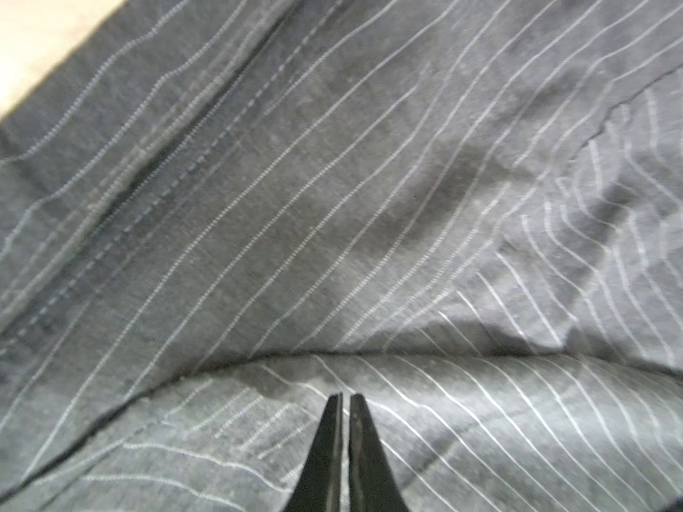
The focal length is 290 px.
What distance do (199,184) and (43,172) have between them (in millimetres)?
40

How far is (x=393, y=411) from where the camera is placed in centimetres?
12.8

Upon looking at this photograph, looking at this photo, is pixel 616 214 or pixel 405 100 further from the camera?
pixel 616 214

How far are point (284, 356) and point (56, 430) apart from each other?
0.08 metres

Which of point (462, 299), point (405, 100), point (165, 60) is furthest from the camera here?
point (462, 299)

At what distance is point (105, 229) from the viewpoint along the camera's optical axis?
3.49 inches

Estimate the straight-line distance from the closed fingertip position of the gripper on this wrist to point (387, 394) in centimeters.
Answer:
3.7

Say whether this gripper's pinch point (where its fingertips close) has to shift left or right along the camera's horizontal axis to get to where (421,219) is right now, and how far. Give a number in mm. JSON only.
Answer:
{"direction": "right", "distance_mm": 32}

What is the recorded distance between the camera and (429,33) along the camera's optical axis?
0.334 ft

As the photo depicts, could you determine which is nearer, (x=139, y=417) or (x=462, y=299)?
(x=139, y=417)

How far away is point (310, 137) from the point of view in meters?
0.10

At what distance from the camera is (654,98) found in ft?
0.45

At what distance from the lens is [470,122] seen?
0.11 meters

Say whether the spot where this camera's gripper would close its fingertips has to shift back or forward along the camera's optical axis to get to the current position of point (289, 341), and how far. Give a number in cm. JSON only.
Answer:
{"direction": "forward", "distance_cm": 2.0}

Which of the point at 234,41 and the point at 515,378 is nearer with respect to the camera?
the point at 234,41

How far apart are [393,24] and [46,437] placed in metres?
0.18

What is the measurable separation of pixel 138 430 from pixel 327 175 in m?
0.11

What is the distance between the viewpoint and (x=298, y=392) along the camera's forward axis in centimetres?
11.9

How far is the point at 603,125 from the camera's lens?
0.13m

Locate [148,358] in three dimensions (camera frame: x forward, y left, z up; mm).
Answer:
(102, 67, -33)

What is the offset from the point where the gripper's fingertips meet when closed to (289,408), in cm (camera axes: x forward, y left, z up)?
(2.4, 2.3, -1.0)

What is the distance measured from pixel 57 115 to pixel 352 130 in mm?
86

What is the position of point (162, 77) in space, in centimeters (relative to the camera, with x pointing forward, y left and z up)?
(8.4, 5.2, 4.9)

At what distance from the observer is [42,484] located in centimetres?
10.2

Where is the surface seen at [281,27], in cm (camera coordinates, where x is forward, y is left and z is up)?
(8.9, 1.9, 6.8)

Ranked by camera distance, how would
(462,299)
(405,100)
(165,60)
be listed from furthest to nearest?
1. (462,299)
2. (405,100)
3. (165,60)

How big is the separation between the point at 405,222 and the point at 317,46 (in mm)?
67
